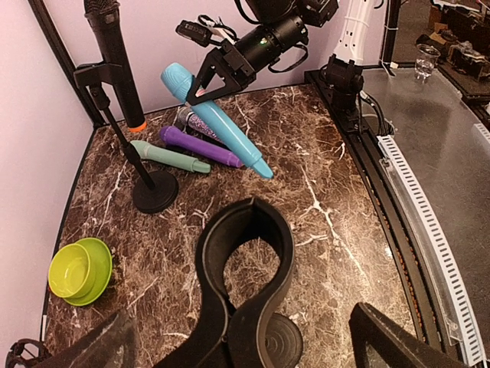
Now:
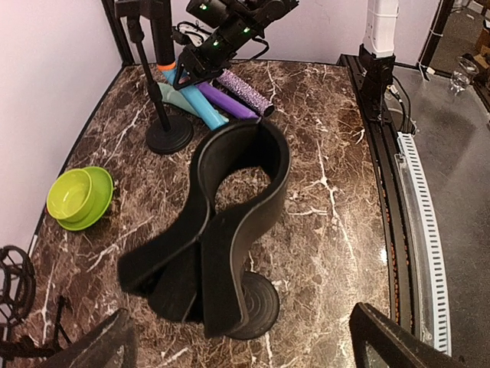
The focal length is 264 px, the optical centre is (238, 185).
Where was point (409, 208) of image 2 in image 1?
[405, 210]
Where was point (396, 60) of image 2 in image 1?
[359, 64]
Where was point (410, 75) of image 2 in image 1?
[376, 75]
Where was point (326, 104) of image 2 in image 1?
[302, 127]
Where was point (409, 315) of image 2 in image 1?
[430, 312]
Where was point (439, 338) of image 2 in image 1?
[464, 325]
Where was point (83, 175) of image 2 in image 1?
[79, 249]
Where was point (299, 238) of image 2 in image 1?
[306, 267]
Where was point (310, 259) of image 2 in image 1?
[321, 285]
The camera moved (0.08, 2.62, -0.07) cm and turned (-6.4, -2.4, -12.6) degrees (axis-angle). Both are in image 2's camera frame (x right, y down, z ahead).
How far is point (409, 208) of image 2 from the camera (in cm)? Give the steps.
Same point in image 1: (405, 210)
Lens distortion: too large to triangulate
Estimated depth: about 43.4 cm
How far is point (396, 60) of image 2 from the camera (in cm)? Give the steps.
Same point in image 1: (359, 64)
Lens distortion: too large to triangulate
Estimated depth: about 70.3 cm
